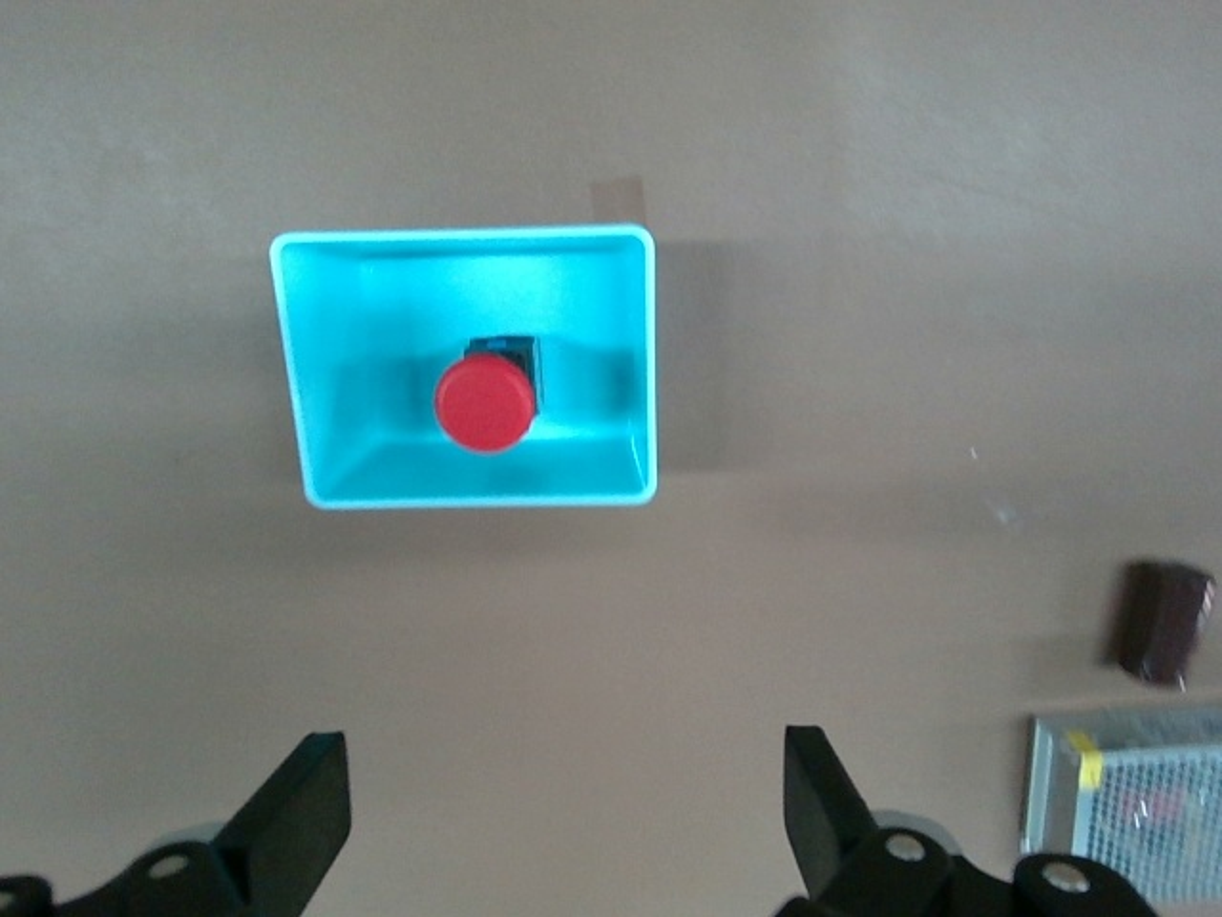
To push the blue bin located at x=384, y=310 off the farther of the photo's left and right edges, which side of it do I poke, left or right? -> left
Compared with the right side of the image, does the left side show less or more of the blue bin located at x=384, y=310? -> more
